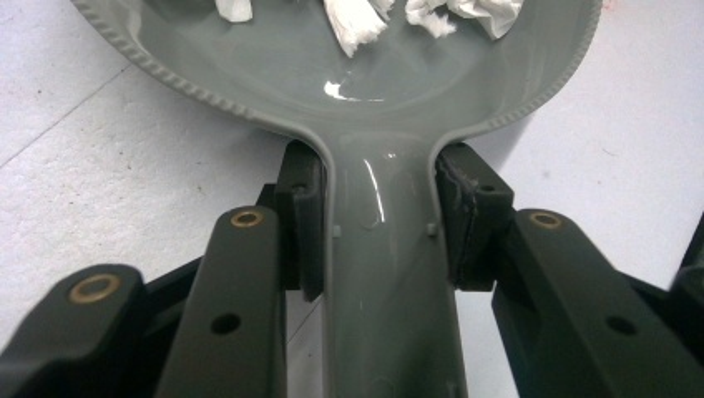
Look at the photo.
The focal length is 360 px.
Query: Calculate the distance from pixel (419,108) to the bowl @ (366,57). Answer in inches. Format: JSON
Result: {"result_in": 1.0}
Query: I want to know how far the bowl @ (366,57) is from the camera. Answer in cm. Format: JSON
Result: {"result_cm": 12.2}
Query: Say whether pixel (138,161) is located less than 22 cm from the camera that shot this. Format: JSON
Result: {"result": true}
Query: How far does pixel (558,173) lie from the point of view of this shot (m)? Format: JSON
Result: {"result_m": 0.137}
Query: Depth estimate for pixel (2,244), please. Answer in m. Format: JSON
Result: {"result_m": 0.095}
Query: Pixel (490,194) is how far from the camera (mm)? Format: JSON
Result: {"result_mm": 76}
